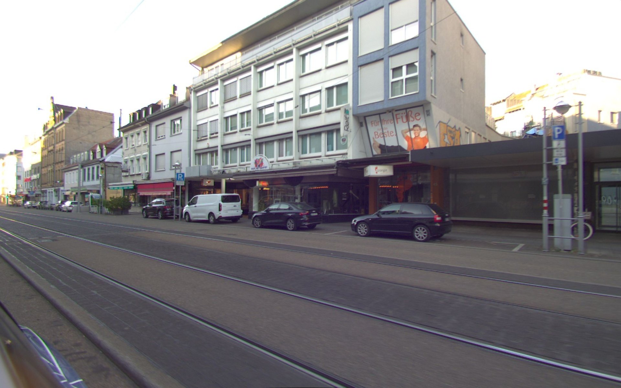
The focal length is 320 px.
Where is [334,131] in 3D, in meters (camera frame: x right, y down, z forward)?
(1.83, -3.74, 20.27)

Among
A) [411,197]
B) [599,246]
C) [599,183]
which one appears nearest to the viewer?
[599,246]

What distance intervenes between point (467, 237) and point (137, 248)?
469 inches

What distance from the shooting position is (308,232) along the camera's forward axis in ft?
51.5

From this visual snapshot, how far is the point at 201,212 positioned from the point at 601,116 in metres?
44.6

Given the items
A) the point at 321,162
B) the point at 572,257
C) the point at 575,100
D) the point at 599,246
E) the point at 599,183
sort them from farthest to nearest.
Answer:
1. the point at 321,162
2. the point at 599,183
3. the point at 599,246
4. the point at 575,100
5. the point at 572,257

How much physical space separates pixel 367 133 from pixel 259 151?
9.40 metres

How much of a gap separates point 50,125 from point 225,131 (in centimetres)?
6526

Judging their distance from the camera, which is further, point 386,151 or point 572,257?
point 386,151

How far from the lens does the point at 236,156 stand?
2670cm

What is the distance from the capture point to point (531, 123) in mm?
39891

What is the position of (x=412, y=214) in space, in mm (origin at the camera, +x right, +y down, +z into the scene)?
(4057, 810, 12263)

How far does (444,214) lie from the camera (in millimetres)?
11959

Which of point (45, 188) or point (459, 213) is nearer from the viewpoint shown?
point (459, 213)

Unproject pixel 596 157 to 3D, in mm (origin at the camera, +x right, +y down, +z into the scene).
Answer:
(13269, -1579, 14730)

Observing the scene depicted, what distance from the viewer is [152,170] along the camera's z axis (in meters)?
36.4

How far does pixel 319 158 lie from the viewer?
20.2m

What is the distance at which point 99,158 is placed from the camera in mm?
52010

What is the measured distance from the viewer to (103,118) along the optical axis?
2668 inches

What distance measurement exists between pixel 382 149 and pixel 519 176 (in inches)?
278

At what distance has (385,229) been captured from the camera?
42.1 ft

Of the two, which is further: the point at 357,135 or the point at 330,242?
the point at 357,135

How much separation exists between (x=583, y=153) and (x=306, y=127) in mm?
15080
